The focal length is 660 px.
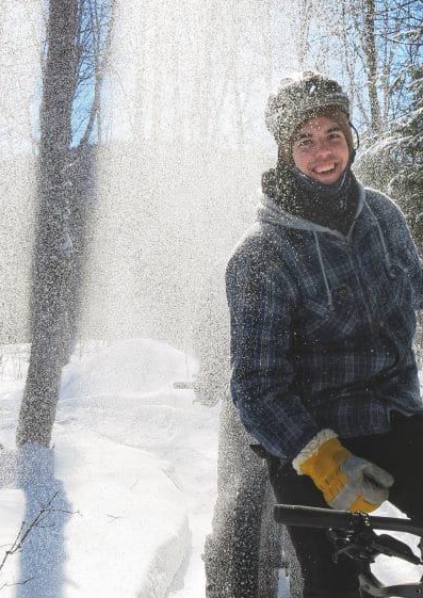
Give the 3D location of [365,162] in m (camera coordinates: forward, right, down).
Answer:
(9.22, 2.14, -1.89)

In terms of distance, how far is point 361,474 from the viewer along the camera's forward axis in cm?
167

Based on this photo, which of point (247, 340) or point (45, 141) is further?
point (45, 141)

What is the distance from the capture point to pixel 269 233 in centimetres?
201

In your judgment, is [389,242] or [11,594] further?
[11,594]

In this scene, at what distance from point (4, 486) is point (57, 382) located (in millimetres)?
1564

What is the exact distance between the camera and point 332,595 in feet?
6.04

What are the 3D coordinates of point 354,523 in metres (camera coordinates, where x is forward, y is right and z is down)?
(1.42, 0.31, 0.48)

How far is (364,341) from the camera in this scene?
2028 millimetres

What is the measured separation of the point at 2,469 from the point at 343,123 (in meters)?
4.83

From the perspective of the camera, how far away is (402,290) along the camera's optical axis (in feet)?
6.88

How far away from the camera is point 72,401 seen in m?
10.3

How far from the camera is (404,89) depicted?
7.65 m

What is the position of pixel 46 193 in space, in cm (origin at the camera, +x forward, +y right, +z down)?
(664, -164, -104)

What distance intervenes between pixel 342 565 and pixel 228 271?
35.8 inches

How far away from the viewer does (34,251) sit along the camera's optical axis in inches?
258

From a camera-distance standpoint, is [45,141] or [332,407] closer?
[332,407]

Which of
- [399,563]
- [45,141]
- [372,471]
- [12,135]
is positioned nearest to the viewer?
[372,471]

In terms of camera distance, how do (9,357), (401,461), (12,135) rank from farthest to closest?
(9,357), (12,135), (401,461)

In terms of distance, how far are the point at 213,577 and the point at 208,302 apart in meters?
2.08

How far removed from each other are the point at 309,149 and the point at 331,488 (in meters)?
1.02

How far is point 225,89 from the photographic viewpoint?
21.4 meters

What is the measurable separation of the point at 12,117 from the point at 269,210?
33.3 feet
